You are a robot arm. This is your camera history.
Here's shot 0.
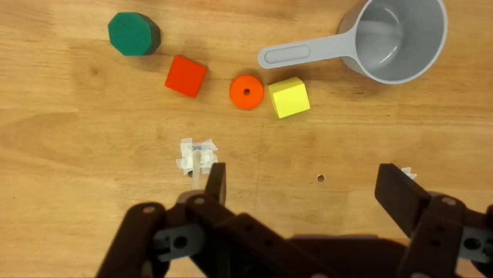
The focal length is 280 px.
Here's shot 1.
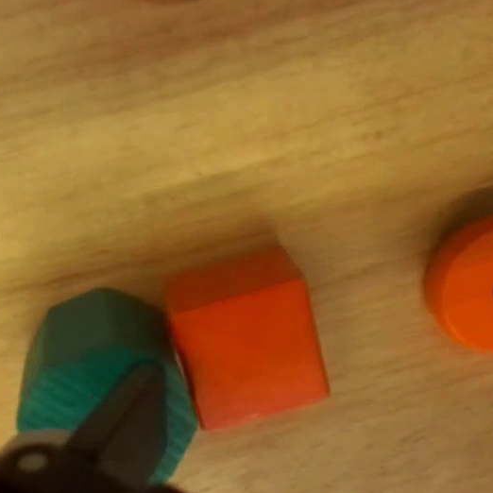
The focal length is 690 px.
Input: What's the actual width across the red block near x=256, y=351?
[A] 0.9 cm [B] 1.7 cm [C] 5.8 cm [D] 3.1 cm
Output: D
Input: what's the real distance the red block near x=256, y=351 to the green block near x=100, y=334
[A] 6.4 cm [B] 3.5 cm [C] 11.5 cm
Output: B
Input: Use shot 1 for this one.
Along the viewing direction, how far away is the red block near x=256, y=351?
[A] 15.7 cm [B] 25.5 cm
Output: A
